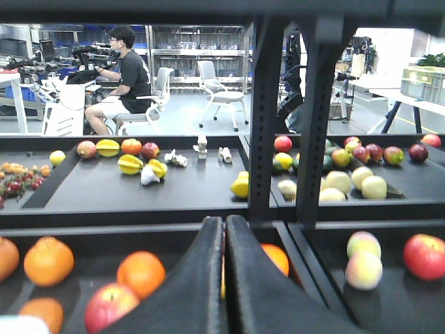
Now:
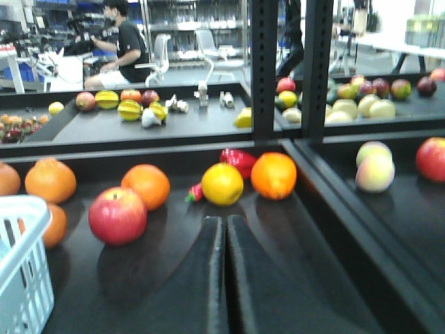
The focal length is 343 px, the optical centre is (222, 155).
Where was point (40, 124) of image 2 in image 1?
[41, 174]
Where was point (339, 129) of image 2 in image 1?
[332, 210]
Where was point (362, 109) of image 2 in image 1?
[355, 181]
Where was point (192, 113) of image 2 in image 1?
[190, 166]
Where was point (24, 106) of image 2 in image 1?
[25, 150]
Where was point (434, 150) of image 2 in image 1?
[421, 249]
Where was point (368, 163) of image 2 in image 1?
[358, 260]
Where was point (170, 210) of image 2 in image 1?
hidden
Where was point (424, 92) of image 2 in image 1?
[416, 159]
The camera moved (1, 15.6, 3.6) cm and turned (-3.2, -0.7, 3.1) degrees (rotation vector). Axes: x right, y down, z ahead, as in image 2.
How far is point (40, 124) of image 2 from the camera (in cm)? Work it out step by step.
In image 1: (41, 174)
Lens distortion: small
Corrected for the turn = (41, 174) rotated by (3.2, 0.7, -3.1) degrees = (47, 164)
Shift in y = 164 - 124 = 40 px
Pixels from centre = 164 - 155 = 9 px
Depth = (focal length * move down - pixels from centre * move ahead) / shift = (343 * 15.6 - 9 * 3.6) / 40 = (5350.8 - 32.4) / 40 = 5318.4 / 40 = 133.0 cm
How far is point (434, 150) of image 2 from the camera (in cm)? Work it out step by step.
In image 1: (421, 249)
Lens distortion: small
Corrected for the turn = (421, 249) rotated by (3.2, 0.7, -3.1) degrees = (428, 218)
Shift in y = 218 - 150 = 68 px
Pixels from centre = 218 - 155 = 63 px
Depth = (focal length * move down - pixels from centre * move ahead) / shift = (343 * 15.6 - 63 * 3.6) / 68 = (5350.8 - 226.8) / 68 = 5124 / 68 = 75.4 cm
